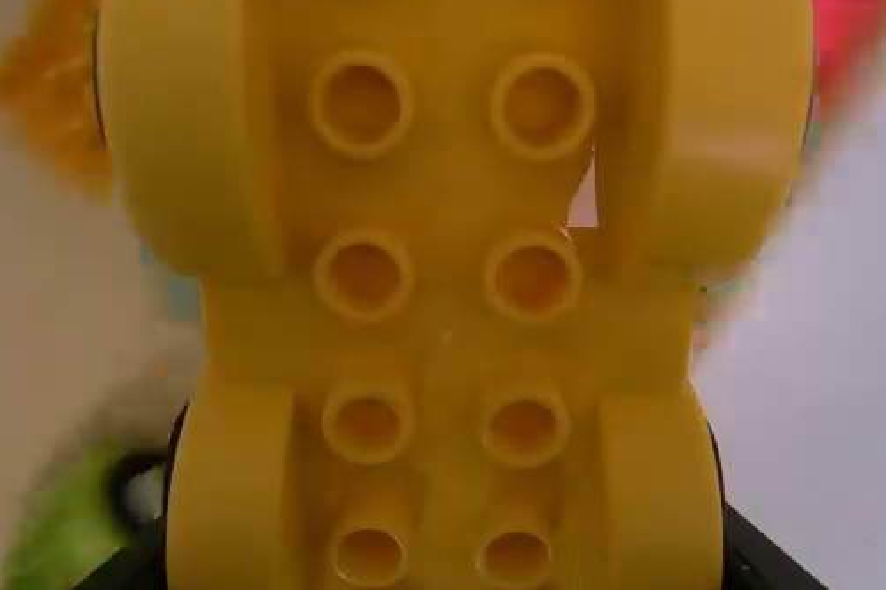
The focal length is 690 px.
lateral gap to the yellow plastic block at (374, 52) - 0.2 in left
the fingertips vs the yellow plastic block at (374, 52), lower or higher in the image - lower
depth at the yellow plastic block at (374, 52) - 2.3 in
